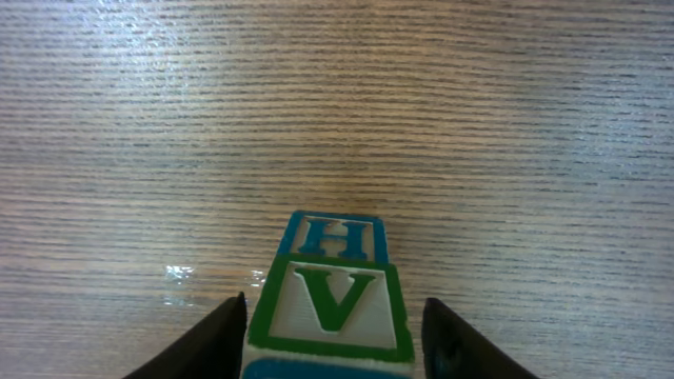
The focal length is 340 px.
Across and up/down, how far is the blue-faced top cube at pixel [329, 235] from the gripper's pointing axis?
left 0.1 cm, up 2.1 cm
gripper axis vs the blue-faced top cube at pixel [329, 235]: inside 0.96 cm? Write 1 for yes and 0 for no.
0
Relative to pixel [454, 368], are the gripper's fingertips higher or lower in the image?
higher
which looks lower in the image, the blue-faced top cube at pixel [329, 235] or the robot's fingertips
the robot's fingertips
